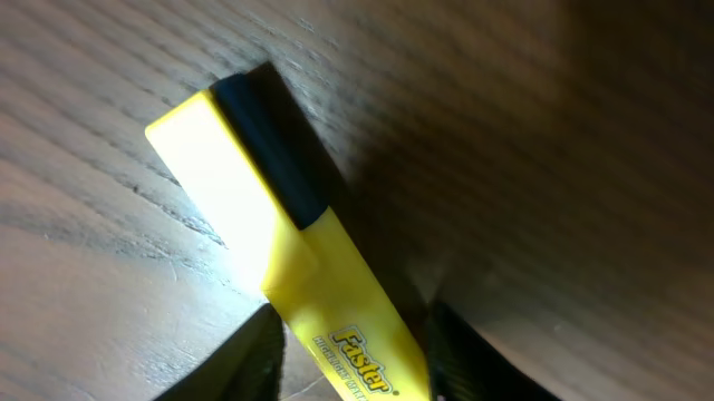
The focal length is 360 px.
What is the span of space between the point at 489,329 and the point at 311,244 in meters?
0.057

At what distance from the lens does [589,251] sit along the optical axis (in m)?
0.086

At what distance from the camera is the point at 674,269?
86mm

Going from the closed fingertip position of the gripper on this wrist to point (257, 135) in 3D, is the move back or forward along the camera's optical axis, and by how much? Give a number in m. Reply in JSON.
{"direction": "back", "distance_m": 0.021}

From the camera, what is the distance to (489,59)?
0.238 ft

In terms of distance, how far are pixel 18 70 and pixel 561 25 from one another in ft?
0.386

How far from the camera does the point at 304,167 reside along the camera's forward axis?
0.272ft

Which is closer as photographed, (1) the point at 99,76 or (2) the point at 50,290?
(1) the point at 99,76

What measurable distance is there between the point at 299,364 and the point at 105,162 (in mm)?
78

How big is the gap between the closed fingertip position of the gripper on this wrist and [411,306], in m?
0.017

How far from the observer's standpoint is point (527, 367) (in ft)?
0.336

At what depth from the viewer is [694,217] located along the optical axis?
8.1 centimetres

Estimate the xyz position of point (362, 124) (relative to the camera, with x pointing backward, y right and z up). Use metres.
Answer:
(-0.080, 0.002, 0.016)

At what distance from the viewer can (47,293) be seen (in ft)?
0.358

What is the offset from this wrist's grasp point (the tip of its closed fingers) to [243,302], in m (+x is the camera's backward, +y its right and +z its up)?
(-0.008, -0.031, 0.005)

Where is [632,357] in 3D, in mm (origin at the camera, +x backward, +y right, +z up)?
(-97, 76, -43)

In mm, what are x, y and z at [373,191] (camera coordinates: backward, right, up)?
(-86, 5, 2)

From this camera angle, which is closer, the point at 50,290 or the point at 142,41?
the point at 142,41

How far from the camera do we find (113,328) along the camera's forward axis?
0.112 meters

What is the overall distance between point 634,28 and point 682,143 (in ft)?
0.088

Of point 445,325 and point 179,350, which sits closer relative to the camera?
point 445,325

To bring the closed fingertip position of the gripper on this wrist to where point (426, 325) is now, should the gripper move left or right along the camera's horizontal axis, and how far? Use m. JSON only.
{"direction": "right", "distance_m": 0.019}

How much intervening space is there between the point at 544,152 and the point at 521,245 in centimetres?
2.3

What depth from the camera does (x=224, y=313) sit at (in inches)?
4.15

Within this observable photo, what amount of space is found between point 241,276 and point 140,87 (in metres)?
0.053
